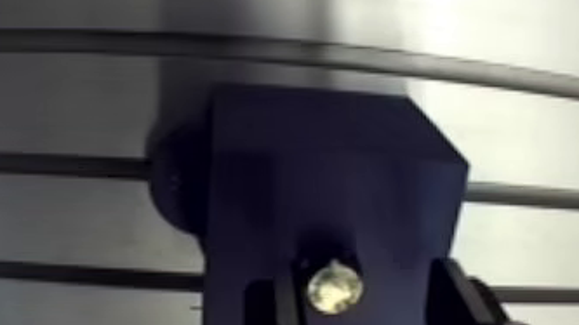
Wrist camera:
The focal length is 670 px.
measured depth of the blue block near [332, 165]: 19 centimeters
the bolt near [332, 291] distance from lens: 19 centimeters
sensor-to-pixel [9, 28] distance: 23 centimeters
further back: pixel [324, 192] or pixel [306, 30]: Pixel [306, 30]
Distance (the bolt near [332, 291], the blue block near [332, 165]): 4 centimeters
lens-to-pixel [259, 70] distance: 24 centimeters
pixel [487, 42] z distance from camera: 25 centimeters
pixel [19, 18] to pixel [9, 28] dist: 1 centimeter
